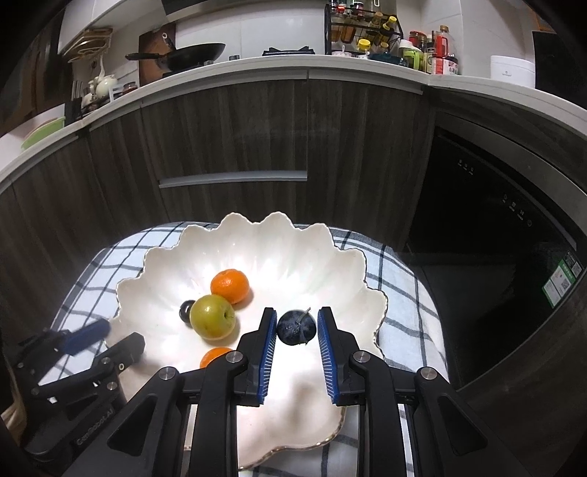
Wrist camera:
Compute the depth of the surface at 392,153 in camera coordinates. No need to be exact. 25in
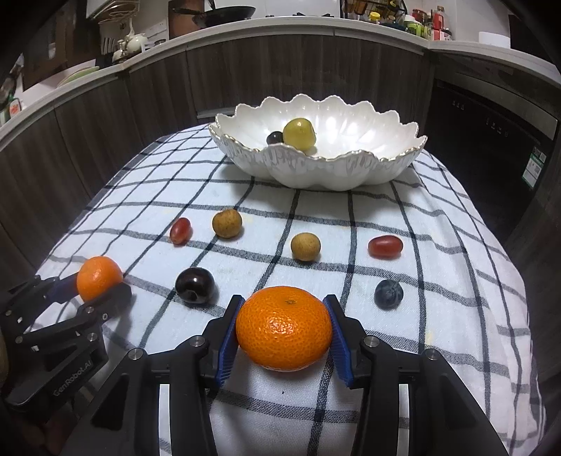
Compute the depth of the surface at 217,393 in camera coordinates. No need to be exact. 4in
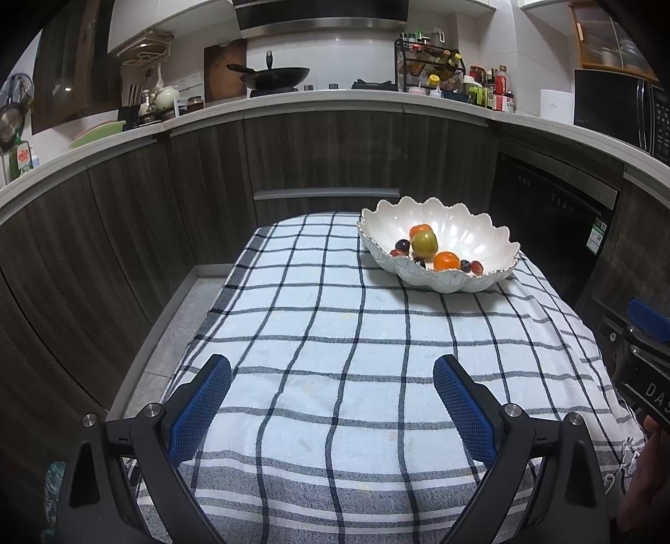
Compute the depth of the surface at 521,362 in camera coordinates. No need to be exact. 10in
